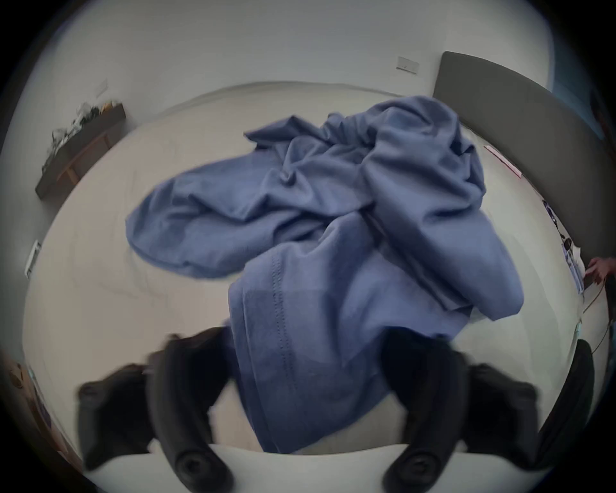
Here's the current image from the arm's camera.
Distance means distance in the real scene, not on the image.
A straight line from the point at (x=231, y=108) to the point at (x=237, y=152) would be 347 millimeters long.
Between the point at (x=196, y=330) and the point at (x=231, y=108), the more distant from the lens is the point at (x=231, y=108).
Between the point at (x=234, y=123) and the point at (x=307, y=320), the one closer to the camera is the point at (x=307, y=320).
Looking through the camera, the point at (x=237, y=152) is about 216 millimeters away.
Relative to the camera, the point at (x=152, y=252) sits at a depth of 136 millimeters.
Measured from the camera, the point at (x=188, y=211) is 157 millimeters away.
